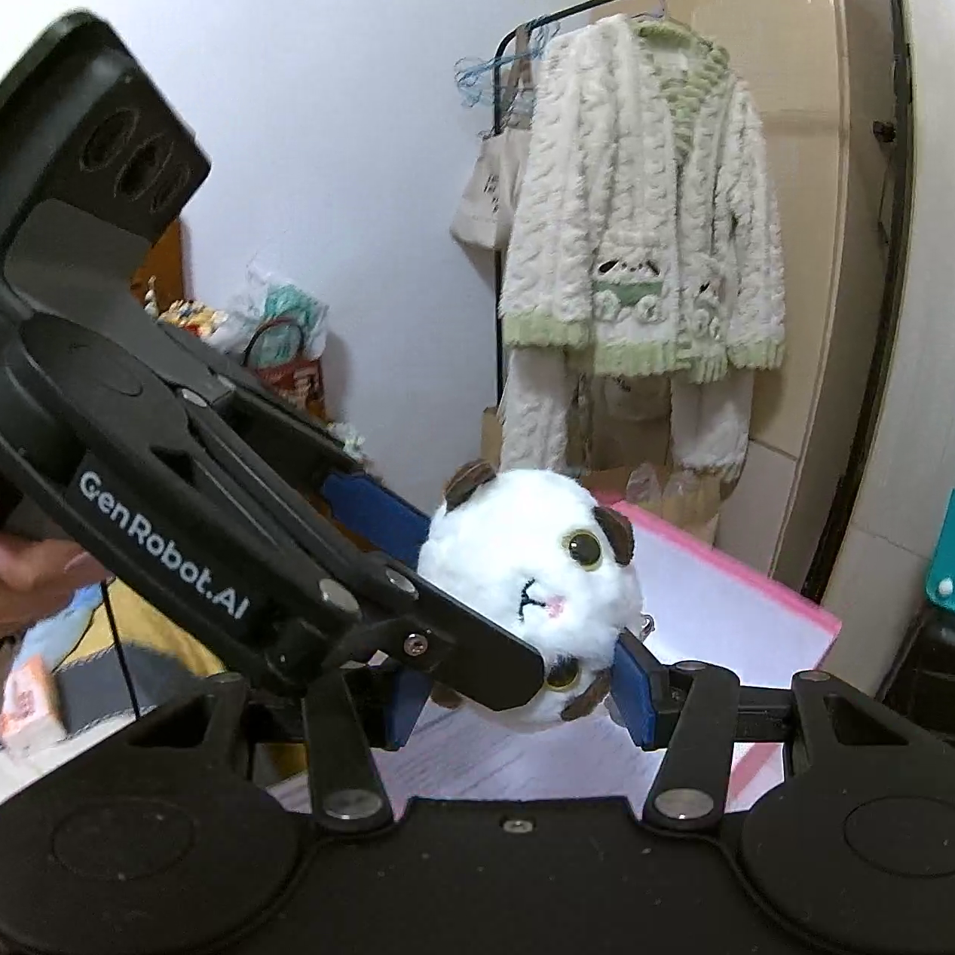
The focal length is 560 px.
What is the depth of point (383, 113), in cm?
102.4
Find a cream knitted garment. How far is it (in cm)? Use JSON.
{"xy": [645, 249], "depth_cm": 79.8}
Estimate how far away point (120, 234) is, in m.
0.11
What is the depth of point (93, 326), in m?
0.09
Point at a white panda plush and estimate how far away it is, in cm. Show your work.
Location: (524, 546)
Opposite edges: (421, 550), (617, 637)
Size in pixels = √((617 − 421)² + (637 − 550)²) = 214 px
Actual size ≈ 5.7 cm
Distance from the camera = focal length × actual size / size in pixels = 560 × 5.7 / 214 = 14.9 cm
